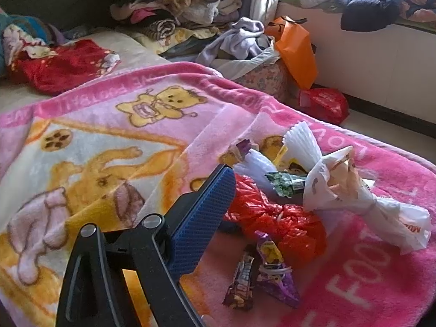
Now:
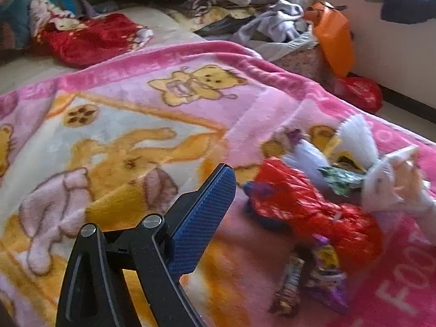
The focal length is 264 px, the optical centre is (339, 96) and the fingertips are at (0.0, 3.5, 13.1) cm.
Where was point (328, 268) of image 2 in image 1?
[272, 263]
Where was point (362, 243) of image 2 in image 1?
[303, 239]
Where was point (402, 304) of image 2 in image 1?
[354, 298]
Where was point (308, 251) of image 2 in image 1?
[254, 248]
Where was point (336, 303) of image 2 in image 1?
[286, 296]
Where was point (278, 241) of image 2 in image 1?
[232, 241]
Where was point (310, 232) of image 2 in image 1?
[256, 230]
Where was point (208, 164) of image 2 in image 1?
[170, 177]
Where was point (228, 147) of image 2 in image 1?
[187, 161]
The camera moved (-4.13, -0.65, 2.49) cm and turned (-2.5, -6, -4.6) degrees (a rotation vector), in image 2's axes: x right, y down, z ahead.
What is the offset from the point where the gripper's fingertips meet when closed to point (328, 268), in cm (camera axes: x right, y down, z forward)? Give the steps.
In image 1: (272, 263)
Lens distortion: too large to triangulate
Estimated depth ≈ 18.7 cm
Right of the camera ≈ -1.0 cm
Down from the camera ≈ 14.5 cm
Offset = (right, down, depth) − fingertips = (-1.0, 14.5, 18.7) − (0.0, 3.5, 13.1) = (-1.0, 11.0, 5.6) cm
Between the fingers? no
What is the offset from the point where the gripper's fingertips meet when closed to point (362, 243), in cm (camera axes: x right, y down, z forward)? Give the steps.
In image 1: (303, 239)
Lens distortion: too large to triangulate
Estimated depth ≈ 21.1 cm
Right of the camera ≈ 2.1 cm
Down from the camera ≈ 13.3 cm
Offset = (right, down, depth) − fingertips = (2.1, 13.3, 21.1) − (0.0, 3.5, 13.1) = (2.1, 9.8, 8.0) cm
Between the fingers? no
